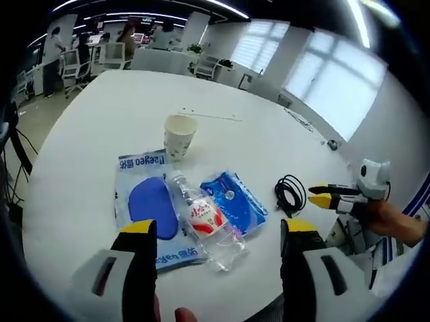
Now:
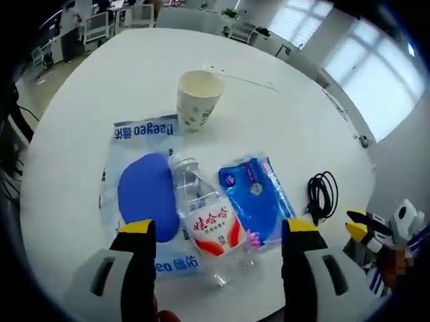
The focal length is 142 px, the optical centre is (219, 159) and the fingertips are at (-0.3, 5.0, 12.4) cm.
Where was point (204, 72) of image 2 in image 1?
[183, 116]
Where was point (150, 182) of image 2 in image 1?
[153, 197]
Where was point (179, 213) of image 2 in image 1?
[178, 216]
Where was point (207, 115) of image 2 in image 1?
[186, 147]
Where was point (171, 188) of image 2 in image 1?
[169, 199]
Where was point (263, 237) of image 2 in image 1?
[243, 228]
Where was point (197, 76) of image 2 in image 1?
[178, 119]
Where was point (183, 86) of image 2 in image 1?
[170, 128]
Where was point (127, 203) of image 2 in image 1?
[137, 212]
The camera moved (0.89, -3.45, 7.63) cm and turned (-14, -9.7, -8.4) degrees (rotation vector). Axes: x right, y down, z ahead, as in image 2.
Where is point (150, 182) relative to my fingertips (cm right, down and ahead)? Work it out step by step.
Same point in image 1: (153, 197)
Lens distortion: too large to triangulate
Depth ≈ 15.8 cm
Right of the camera ≈ -8.3 cm
Down from the camera ≈ 2.8 cm
From the fingertips = (right, down, depth) − fingertips = (-8.3, 2.8, 15.8) − (-0.3, 5.0, 12.4) = (-8.0, -2.2, 3.4) cm
Would closing now pinch that exact spot? no
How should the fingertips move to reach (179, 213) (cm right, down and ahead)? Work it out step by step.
Same point in image 1: (178, 216)
Lens distortion: small
Without the rotation = (178, 216) rotated by (14, 9.7, 8.4) degrees = (200, 173)
Parallax in y = 173 − 213 = -40 px
Pixels from centre = 173 − 159 = 14 px
Depth = (focal length × move down − pixels from centre × move ahead) ÷ parallax = (142 × (-3.45) − 14 × 7.63) ÷ (-40) = (-489.9 − 106.82) ÷ (-40) = -596.72 ÷ (-40) = 14.9 cm
Right of the camera ≈ -4.5 cm
Down from the camera ≈ 6.1 cm
From the fingertips = (right, down, depth) − fingertips = (-4.5, 6.1, 14.9) − (-0.3, 5.0, 12.4) = (-4.2, 1.1, 2.5) cm
Would closing now pinch that exact spot? no
